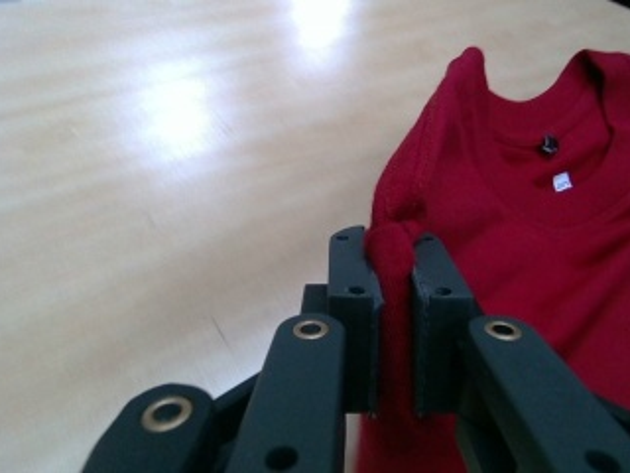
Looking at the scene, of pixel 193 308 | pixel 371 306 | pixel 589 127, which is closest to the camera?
pixel 371 306

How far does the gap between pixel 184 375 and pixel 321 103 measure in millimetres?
208

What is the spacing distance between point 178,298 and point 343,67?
0.234 meters

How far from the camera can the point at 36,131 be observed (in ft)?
0.872

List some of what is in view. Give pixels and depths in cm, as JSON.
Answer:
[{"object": "collar", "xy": [573, 127], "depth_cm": 26.6}]

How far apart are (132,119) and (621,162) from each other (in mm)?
304

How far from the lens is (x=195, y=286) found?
7.83 inches

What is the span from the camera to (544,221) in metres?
0.216

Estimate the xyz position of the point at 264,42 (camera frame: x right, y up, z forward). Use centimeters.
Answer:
(-4.2, 16.3, 36.2)

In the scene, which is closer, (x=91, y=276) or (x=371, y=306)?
(x=371, y=306)

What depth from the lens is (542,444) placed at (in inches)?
1.88

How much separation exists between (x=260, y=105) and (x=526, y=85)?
22.4 centimetres

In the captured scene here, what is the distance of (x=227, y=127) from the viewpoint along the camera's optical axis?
280 mm

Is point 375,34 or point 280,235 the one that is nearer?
point 280,235

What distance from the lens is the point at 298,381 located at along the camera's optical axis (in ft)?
0.200

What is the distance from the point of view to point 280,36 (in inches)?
14.62

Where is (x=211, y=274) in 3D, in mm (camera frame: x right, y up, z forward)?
(-48, -18, 204)

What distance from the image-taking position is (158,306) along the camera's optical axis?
0.627 ft
